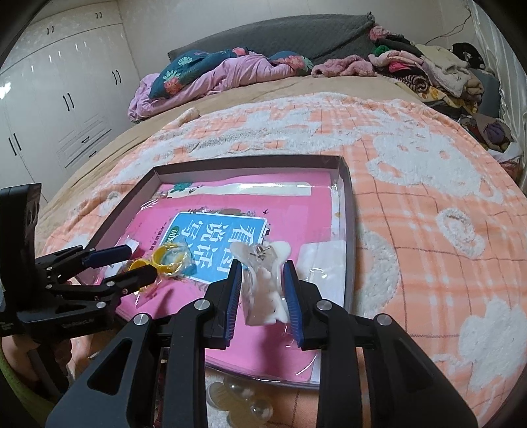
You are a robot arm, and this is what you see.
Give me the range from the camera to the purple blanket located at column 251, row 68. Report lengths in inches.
43.5
